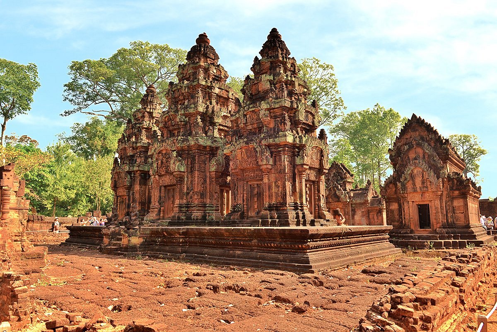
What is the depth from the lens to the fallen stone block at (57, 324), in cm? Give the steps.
Edges: (45, 326), (69, 320)
Actual size across the view ≈ 26.3 cm
Size in pixels = √((69 − 45)² + (326 − 320)²) = 25 px
Focal length ≈ 330 px
Distance = focal length × actual size ÷ size in pixels = 330 × 26.3 ÷ 25 = 347.2 cm
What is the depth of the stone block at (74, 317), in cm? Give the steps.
Edges: (65, 317), (82, 316)
Actual size across the view ≈ 20.3 cm
Size in pixels = √((82 − 65)² + (317 − 316)²) = 17 px
Distance = focal length × actual size ÷ size in pixels = 330 × 20.3 ÷ 17 = 394.1 cm
